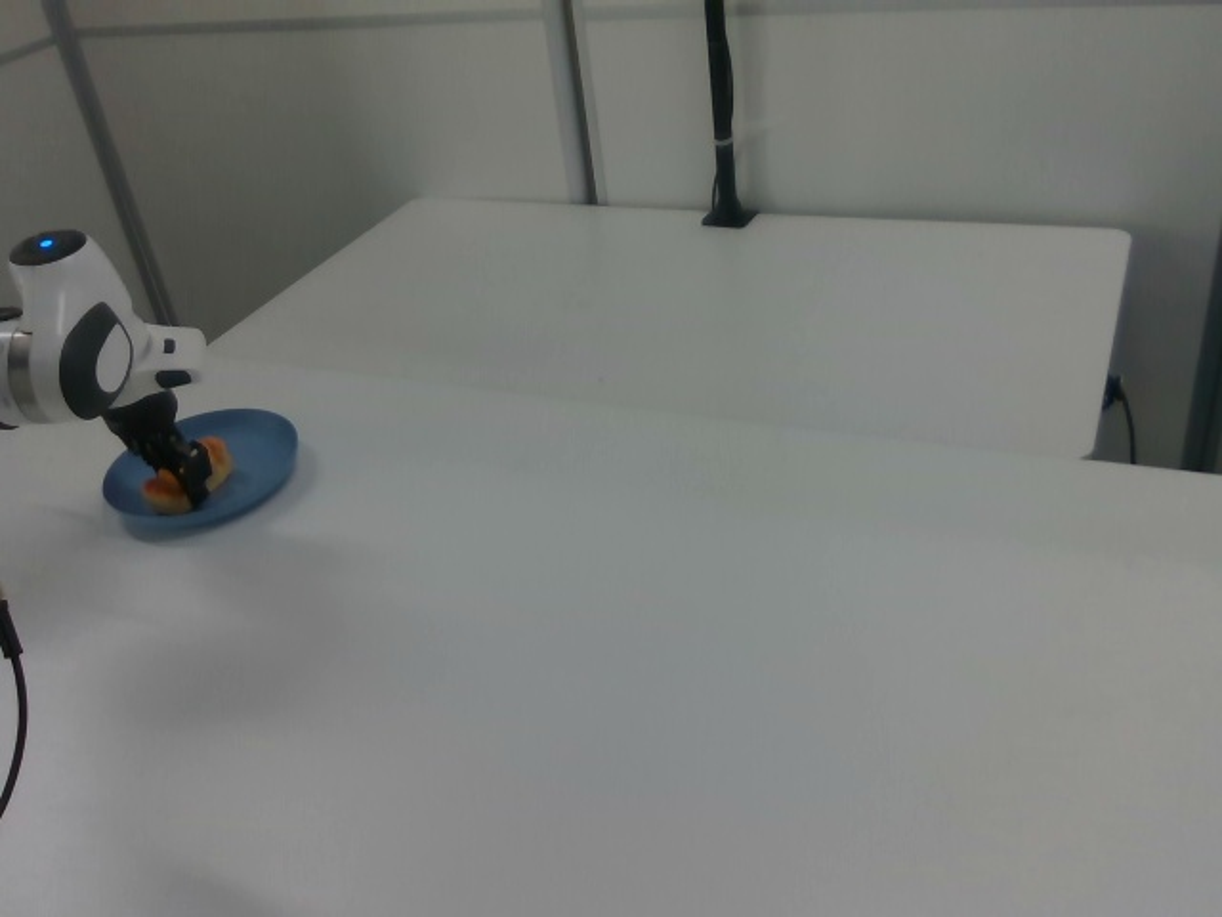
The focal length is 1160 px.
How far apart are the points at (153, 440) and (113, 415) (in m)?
0.06
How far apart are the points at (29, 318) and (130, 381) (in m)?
0.14
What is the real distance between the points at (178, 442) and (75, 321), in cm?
22.3
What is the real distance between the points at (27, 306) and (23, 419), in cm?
10.2
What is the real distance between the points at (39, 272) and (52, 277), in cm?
1.2
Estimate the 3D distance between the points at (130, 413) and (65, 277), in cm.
18.3
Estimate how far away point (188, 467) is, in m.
1.24
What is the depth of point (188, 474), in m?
1.26
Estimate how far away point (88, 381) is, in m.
1.04
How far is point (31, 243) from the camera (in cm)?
107.2
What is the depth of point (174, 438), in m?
1.25
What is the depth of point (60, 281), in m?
1.05
